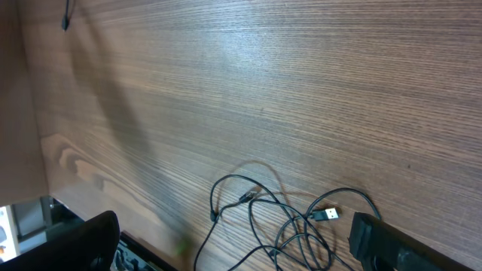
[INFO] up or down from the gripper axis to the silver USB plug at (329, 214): down
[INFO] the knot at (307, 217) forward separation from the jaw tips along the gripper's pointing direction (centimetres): 16.7
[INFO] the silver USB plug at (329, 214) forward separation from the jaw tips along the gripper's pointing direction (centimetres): 15.2
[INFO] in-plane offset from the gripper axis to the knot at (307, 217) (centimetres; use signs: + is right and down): (+8.7, +15.2)
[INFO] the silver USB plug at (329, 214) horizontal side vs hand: right
